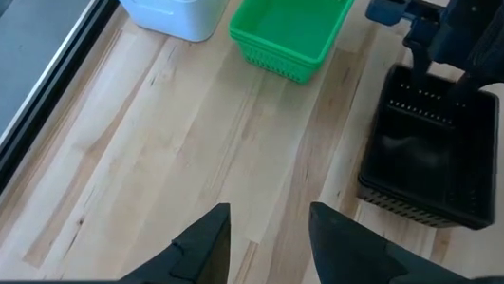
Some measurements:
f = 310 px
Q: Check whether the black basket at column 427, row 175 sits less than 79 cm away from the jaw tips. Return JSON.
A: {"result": true}
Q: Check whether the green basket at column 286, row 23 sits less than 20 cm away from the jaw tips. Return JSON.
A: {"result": false}
